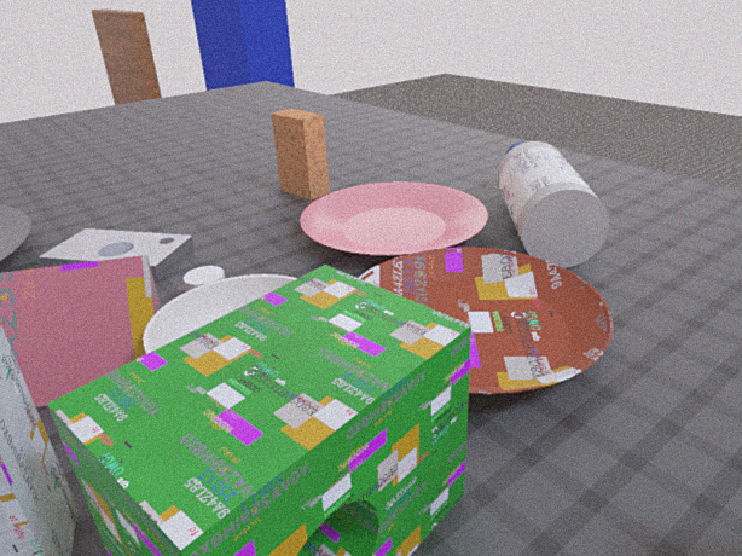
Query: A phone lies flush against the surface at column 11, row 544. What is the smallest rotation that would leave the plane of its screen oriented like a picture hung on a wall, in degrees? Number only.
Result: 0
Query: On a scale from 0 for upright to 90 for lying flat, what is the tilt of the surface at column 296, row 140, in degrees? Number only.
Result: 0
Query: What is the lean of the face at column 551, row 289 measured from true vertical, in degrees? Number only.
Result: 58
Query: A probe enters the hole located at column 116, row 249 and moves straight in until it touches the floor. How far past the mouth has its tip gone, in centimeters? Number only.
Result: 0.6
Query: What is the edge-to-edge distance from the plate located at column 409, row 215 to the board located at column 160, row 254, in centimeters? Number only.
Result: 8.6
